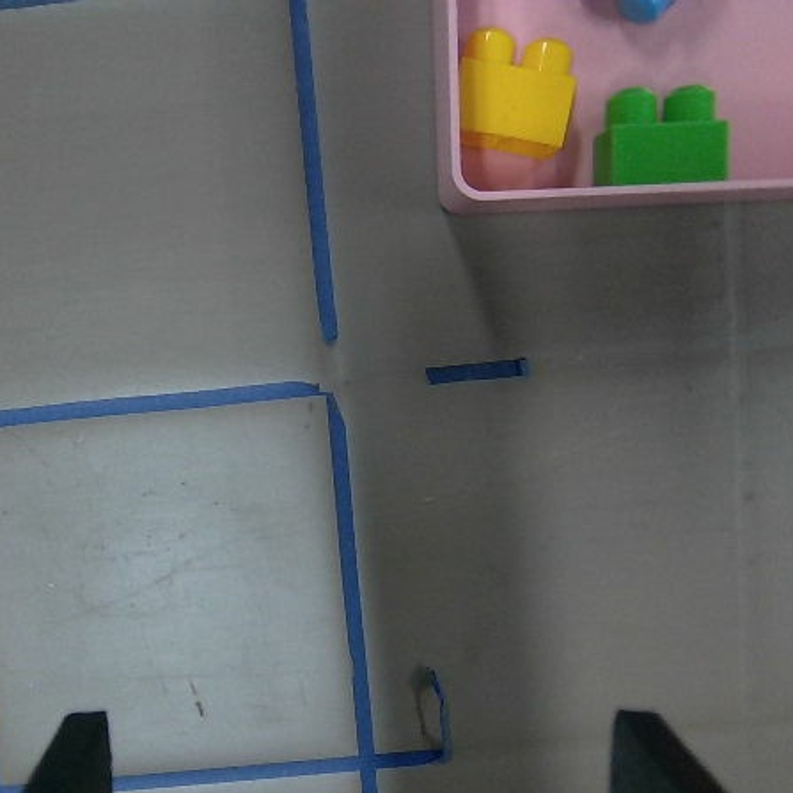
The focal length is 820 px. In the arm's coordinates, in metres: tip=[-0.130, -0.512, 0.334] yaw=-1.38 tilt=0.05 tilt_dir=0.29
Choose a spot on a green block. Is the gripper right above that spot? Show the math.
Green block: pixel (682, 149)
Going straight down, the gripper lands at: (331, 488)
Gap right in the image ~ 0.193 m
Gap up in the image ~ 0.188 m
Image right, in the arm's axes = (cos(yaw), sin(yaw)) = (cos(-1.38), sin(-1.38)) = (0.190, -0.982)
Image up, in the arm's axes = (-sin(yaw), cos(yaw)) = (0.982, 0.190)
Move = gap right * image right + gap up * image up = 0.193 * (0.190, -0.982) + 0.188 * (0.982, 0.190) = (0.221, -0.154) m
Target = tip + move = (-0.130, -0.512) + (0.221, -0.154) = (0.091, -0.666) m
Length of the move = sqrt(0.221**2 + (-0.154)**2) = 0.269 m
Lined up (within 0.02 m)? 0.269 >= 0.02, so no
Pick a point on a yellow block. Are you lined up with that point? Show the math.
Yellow block: pixel (513, 105)
Going straight down, the gripper lands at: (331, 488)
Gap right in the image ~ 0.102 m
Gap up in the image ~ 0.213 m
Image right, in the arm's axes = (cos(yaw), sin(yaw)) = (cos(-1.38), sin(-1.38)) = (0.190, -0.982)
Image up, in the arm's axes = (-sin(yaw), cos(yaw)) = (0.982, 0.190)
Move = gap right * image right + gap up * image up = 0.102 * (0.190, -0.982) + 0.213 * (0.982, 0.190) = (0.229, -0.060) m
Target = tip + move = (-0.130, -0.512) + (0.229, -0.060) = (0.099, -0.572) m
Length of the move = sqrt(0.229**2 + (-0.060)**2) = 0.237 m
Lined up (within 0.02 m)? 0.237 >= 0.02, so no
